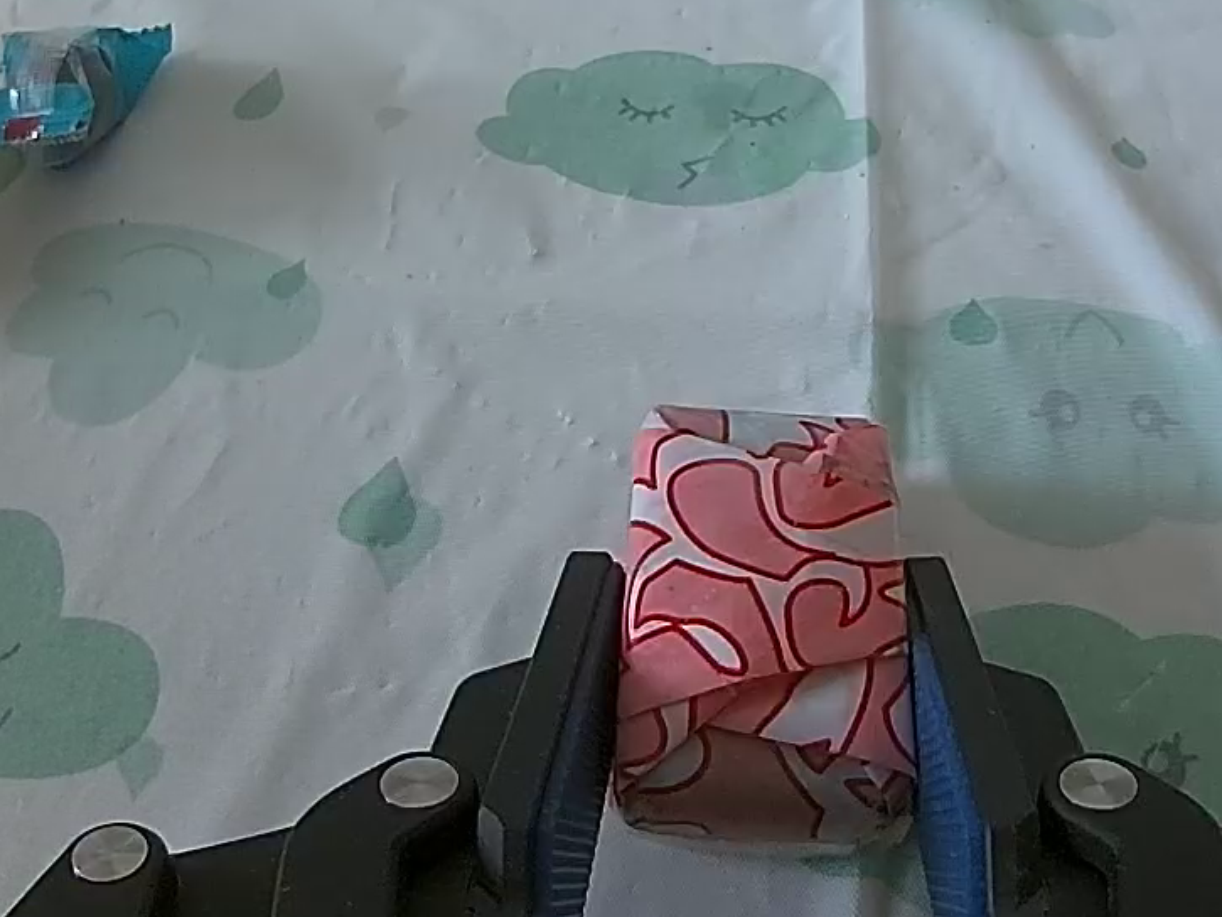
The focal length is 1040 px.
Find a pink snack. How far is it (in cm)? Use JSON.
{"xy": [764, 639], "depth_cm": 9.9}
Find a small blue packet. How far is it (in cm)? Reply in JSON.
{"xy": [53, 91], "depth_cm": 16.4}
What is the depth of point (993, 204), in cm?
17.8
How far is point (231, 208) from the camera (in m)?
0.18
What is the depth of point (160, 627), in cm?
12.4
